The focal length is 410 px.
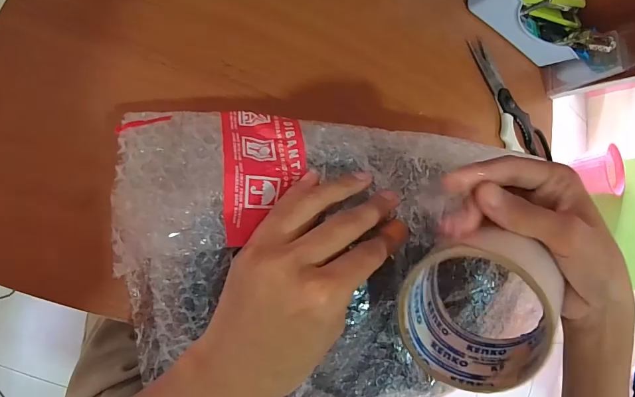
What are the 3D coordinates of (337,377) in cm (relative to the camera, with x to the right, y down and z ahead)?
(1.2, 11.4, 24.3)

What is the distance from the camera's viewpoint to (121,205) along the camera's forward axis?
18.3cm

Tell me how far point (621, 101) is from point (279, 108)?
2.076 m

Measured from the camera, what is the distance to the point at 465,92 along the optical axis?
1.337 ft

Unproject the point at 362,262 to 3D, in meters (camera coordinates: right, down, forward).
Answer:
(0.021, 0.030, 0.189)

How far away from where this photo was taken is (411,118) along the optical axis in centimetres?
37.0

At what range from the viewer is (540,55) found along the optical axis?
453mm

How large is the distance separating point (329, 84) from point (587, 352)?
279mm

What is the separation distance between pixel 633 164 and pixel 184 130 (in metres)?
2.155

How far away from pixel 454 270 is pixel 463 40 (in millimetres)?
290

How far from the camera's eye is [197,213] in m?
0.196

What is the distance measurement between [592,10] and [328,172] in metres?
0.448

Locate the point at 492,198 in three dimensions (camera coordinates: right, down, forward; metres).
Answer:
(0.085, -0.001, 0.185)

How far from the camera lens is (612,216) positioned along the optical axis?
1.561 meters

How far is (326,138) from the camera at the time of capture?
0.243 m

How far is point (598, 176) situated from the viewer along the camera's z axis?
1523 millimetres

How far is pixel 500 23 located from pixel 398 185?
0.324 m

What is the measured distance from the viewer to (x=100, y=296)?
0.232 metres
